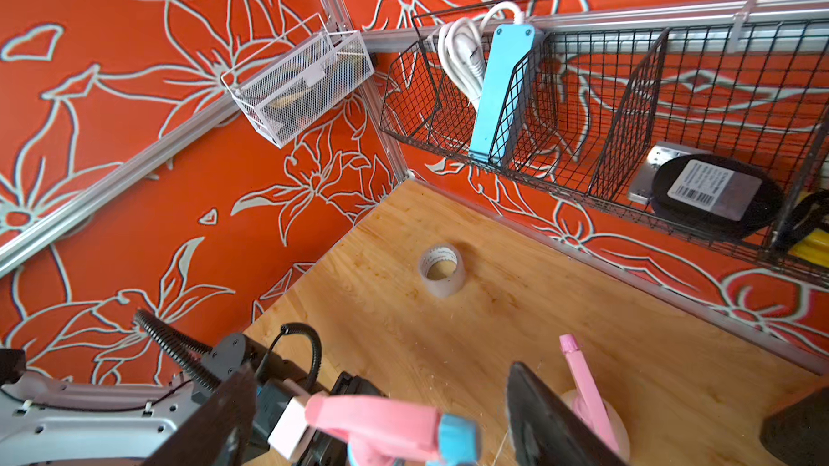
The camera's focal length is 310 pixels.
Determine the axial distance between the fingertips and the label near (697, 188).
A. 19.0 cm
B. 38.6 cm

A.

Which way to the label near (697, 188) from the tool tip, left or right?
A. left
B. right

B.

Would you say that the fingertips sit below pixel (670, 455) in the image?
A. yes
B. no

B.

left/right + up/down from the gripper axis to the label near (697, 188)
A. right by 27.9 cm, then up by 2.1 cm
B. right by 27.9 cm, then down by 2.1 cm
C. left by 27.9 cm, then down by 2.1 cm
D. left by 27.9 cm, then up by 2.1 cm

B.

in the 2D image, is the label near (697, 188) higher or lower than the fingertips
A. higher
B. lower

A.

